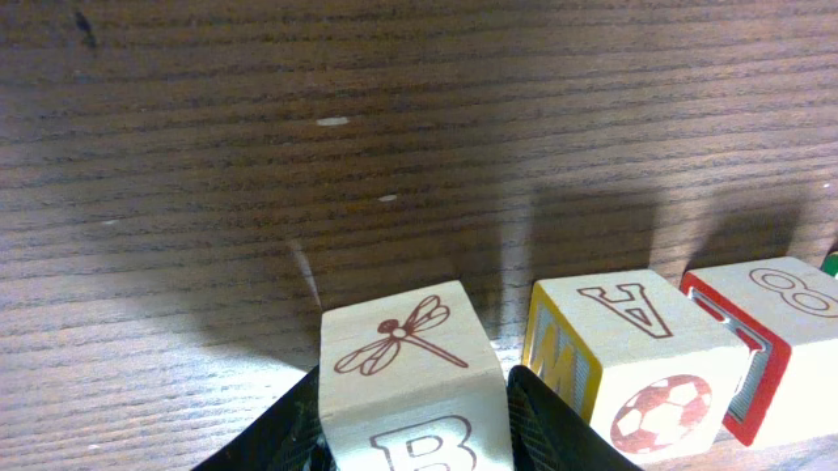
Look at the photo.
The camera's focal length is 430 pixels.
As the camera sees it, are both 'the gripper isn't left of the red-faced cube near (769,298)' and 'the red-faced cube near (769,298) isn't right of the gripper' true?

no

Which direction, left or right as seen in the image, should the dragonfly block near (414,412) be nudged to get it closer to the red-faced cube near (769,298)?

right

